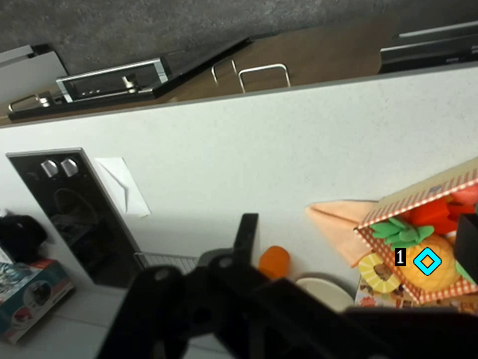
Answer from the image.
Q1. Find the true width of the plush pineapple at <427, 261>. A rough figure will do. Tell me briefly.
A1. A grasp on the plush pineapple at <427, 261> requires a jaw opening of about 8 cm.

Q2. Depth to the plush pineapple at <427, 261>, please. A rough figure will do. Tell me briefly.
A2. The camera sees the plush pineapple at <427, 261> at a depth of 55 cm.

